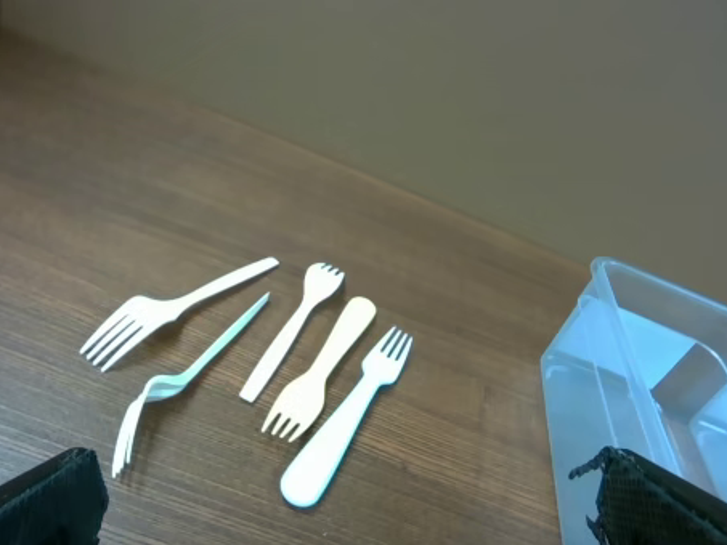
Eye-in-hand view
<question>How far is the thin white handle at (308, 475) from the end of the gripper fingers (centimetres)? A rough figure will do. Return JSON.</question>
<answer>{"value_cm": 19}</answer>
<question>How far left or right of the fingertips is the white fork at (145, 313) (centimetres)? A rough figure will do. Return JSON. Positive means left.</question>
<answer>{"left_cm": 13}</answer>
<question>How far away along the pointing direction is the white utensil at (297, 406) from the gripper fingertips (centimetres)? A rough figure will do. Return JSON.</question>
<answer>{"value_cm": 18}</answer>
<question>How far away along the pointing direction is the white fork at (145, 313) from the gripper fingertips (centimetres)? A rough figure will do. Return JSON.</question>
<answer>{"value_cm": 20}</answer>
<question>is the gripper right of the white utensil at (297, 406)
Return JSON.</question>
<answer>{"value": true}</answer>
